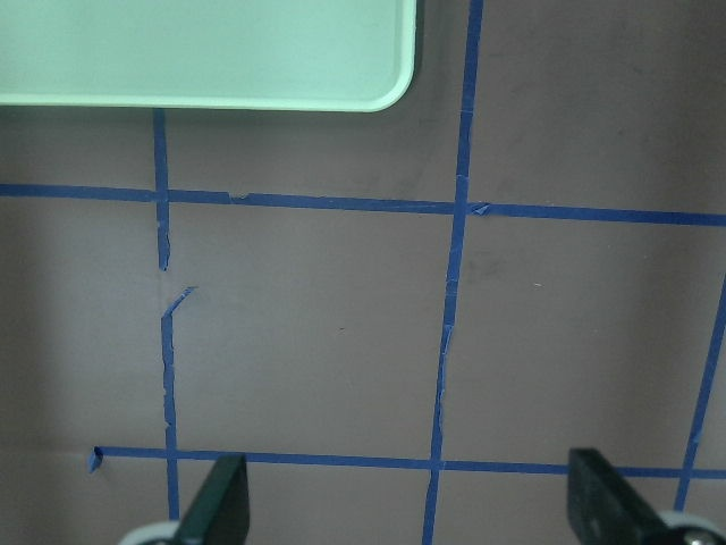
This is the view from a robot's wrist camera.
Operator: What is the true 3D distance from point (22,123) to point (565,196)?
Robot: approximately 43.4 centimeters
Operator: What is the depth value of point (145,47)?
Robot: approximately 39.5 centimeters
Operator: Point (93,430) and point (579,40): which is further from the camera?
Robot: point (93,430)
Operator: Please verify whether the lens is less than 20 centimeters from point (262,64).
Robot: no
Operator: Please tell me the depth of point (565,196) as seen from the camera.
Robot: approximately 42.6 centimeters
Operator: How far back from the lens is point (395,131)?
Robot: approximately 41.3 centimeters
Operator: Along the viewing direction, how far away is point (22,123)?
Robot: approximately 40.9 centimeters
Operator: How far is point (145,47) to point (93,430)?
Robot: approximately 33.1 centimeters
